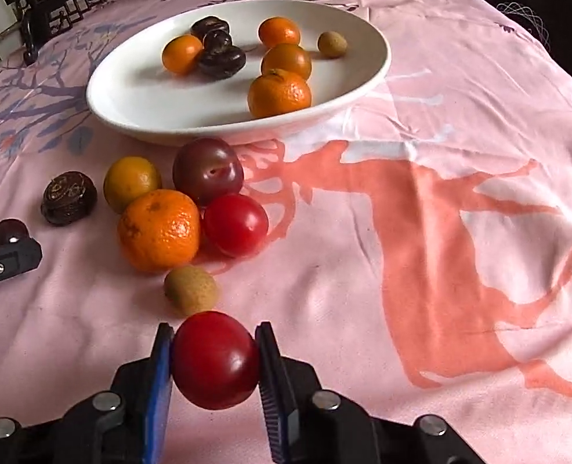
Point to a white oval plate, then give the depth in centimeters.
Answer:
(129, 97), 27.2 centimeters

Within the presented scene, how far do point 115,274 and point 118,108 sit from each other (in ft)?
0.485

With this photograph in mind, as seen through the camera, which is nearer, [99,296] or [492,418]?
[492,418]

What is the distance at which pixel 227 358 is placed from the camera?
0.329 feet

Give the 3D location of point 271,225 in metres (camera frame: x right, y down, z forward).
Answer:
(-0.008, -0.003, 0.194)

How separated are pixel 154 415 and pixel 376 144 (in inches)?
8.13

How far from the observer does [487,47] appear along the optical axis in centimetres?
31.4

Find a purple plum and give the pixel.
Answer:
[207,170]

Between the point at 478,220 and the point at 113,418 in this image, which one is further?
the point at 478,220

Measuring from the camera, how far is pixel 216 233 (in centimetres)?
16.8

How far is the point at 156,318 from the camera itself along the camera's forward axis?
0.163m

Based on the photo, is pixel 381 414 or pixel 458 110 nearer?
pixel 381 414

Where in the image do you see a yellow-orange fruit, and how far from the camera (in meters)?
(132, 181), 0.183 meters

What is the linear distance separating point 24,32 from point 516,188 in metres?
0.694

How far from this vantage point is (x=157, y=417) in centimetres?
7.2

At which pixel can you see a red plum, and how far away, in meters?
(215, 360), 0.099 meters

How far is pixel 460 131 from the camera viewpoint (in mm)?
231

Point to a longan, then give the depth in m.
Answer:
[191,291], 0.151 m

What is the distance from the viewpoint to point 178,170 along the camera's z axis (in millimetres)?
181

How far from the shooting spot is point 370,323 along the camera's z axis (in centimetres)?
15.8

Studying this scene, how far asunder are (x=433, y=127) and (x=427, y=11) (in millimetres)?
251

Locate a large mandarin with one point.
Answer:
(158, 230)

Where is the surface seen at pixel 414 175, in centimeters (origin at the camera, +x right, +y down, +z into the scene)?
(8.0, -3.4, 20.8)
